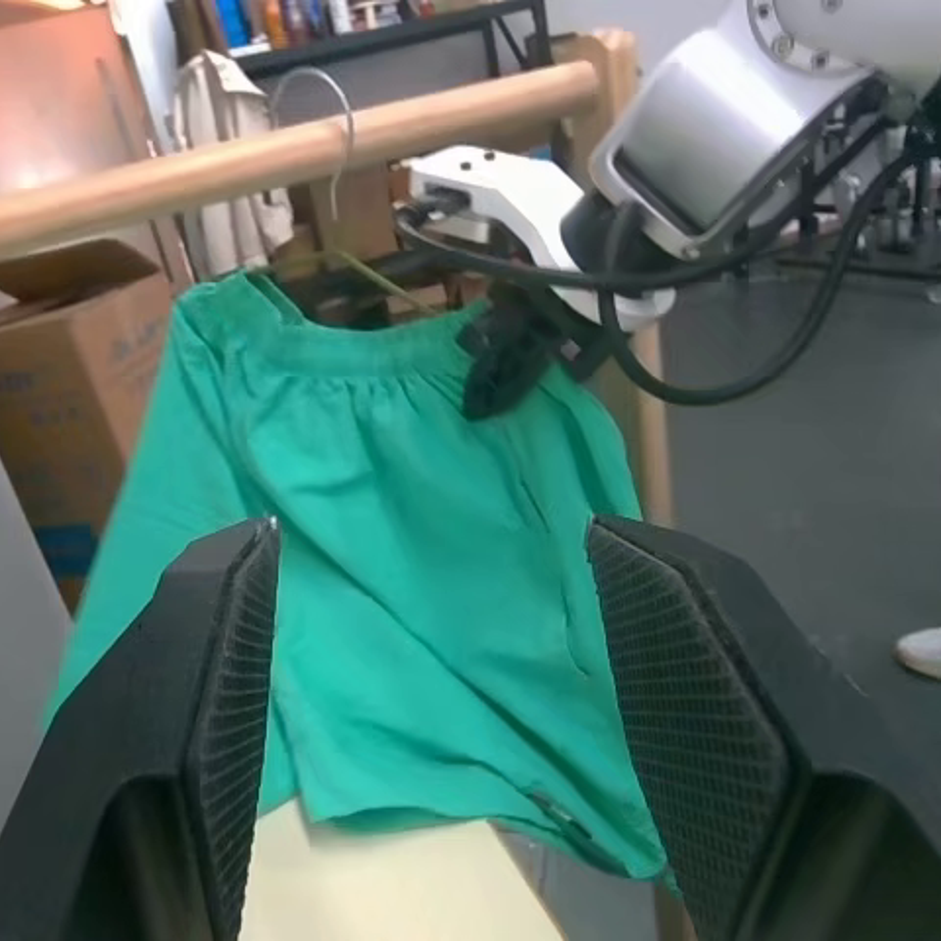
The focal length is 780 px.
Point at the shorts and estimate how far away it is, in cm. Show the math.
Pixel: (393, 571)
Edges: (349, 829), (433, 318)
Apparent size = sqrt((433 - 349)^2 + (829 - 318)^2) = 518 px
True size ≈ 26.3 cm
Distance = focal length * true size / apparent size = 780 * 26.3 / 518 = 39.6 cm
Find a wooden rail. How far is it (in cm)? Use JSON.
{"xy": [167, 185], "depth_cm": 35.5}
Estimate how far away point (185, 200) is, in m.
0.36
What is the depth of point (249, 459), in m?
0.41
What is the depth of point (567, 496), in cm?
38.9
